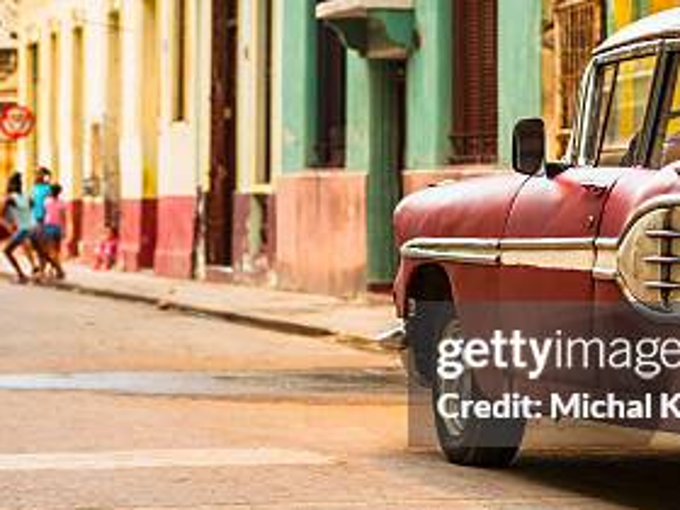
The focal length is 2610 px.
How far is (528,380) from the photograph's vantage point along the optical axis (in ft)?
34.3

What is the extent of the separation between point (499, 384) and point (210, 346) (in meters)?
10.3

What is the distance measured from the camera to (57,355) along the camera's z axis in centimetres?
1937

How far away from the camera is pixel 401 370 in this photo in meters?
18.3

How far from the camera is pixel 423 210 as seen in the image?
11566 millimetres

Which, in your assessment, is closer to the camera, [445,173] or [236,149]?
[445,173]

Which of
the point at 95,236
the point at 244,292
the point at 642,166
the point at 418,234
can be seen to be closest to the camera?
the point at 642,166

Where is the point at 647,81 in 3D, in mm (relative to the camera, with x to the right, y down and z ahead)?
(1145, -647, 9757)

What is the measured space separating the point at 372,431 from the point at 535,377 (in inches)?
107

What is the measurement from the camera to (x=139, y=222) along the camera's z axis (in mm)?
38716

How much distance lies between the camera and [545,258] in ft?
32.8

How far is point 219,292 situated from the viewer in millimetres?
30158

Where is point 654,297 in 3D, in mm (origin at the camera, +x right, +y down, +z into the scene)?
(1061, 143, 8845)

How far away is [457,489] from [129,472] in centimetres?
141

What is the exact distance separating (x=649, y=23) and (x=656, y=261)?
1489mm

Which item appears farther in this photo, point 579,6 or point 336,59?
point 336,59

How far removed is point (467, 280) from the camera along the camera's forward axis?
1089cm

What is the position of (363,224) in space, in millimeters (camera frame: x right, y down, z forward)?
(243, -321, 27607)

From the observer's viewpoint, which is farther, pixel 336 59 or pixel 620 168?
pixel 336 59

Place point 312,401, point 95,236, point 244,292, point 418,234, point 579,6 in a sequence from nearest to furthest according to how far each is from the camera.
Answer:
point 418,234 → point 312,401 → point 579,6 → point 244,292 → point 95,236

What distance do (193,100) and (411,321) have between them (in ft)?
79.4

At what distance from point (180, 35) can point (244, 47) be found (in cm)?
401

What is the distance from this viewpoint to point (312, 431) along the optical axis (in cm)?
1296
